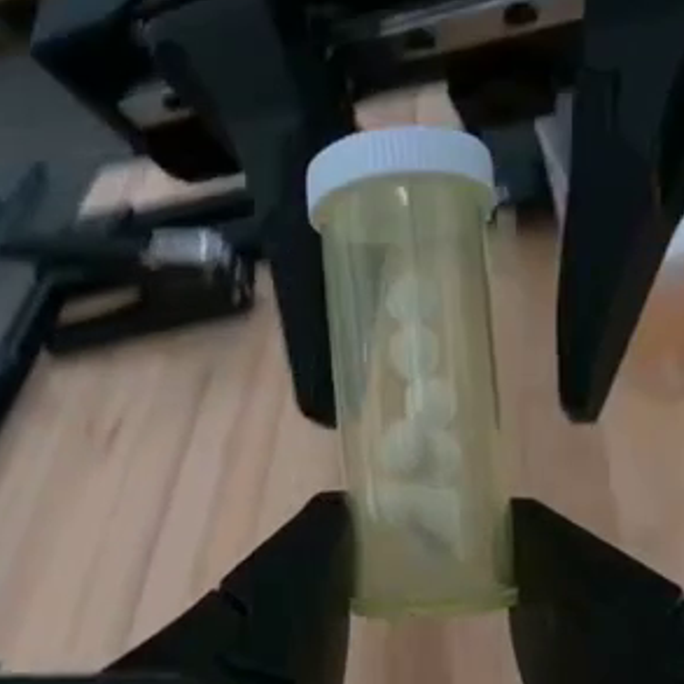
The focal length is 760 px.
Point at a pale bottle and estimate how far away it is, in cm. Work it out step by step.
Pixel: (414, 381)
Opposite edges: (397, 126), (426, 615)
Size in the image = sqrt((426 - 397)^2 + (615 - 126)^2) = 490 px
True size ≈ 6.4 cm
Distance from the camera = focal length * true size / size in the image = 760 * 6.4 / 490 = 9.9 cm
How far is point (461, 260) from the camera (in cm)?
10.3
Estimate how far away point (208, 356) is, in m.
0.44
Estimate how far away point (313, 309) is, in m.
0.12
